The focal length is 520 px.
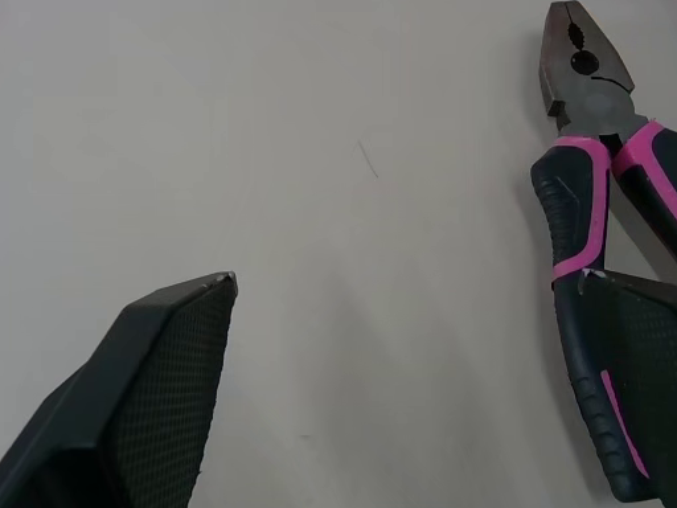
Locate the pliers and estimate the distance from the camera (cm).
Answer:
(599,226), 13.8 cm

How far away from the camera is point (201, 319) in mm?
85

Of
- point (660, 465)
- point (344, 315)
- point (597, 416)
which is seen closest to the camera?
point (660, 465)

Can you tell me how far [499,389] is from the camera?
5.95 inches

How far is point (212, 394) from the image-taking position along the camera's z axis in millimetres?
92

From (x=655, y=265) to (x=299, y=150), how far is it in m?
0.123

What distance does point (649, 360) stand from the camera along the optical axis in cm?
7.6

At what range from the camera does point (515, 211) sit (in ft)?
0.552

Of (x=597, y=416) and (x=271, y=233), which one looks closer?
(x=597, y=416)

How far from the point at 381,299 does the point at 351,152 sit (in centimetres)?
5.4

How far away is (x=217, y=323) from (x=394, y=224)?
9.1cm

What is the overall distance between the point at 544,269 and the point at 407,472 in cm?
7.4

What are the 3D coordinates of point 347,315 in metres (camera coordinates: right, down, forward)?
(0.002, 0.019, 0.165)

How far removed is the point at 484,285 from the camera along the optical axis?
162 mm

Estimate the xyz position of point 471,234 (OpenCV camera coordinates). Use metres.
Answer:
(0.043, -0.006, 0.168)

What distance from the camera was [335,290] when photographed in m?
0.168

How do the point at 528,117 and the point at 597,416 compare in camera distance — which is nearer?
the point at 597,416

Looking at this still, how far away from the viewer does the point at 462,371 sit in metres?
0.155
